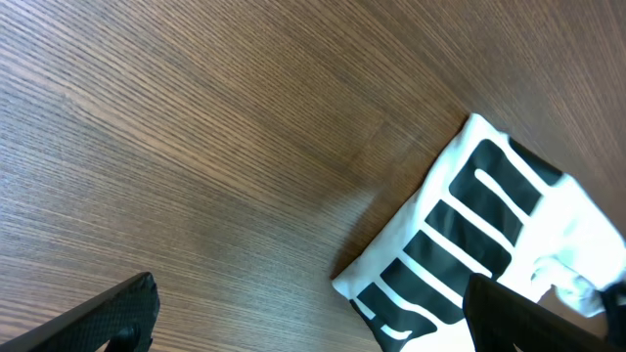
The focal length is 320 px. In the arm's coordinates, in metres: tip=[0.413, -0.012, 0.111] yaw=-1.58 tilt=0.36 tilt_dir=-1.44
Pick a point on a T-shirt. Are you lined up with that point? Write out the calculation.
T-shirt: at (501, 219)
Going straight down, the gripper lands at: (245, 156)
Error right in the image ≈ 0.185 m
Error up in the image ≈ -0.057 m
Image right, in the arm's axes = (cos(yaw), sin(yaw)) = (cos(-1.58), sin(-1.58)) = (-0.009, -1.000)
Image up, in the arm's axes = (-sin(yaw), cos(yaw)) = (1.000, -0.009)
Move = error right × image right + error up × image up = 0.185 × (-0.009, -1.000) + (-0.057) × (1.000, -0.009) = (-0.059, -0.184) m
Goal = tip + move = (0.413, -0.012) + (-0.059, -0.184) = (0.354, -0.196) m
Length of the move = √((-0.059)² + (-0.184)²) = 0.193 m
Lined up (within 0.02 m)? 0.193 ≥ 0.02, so no
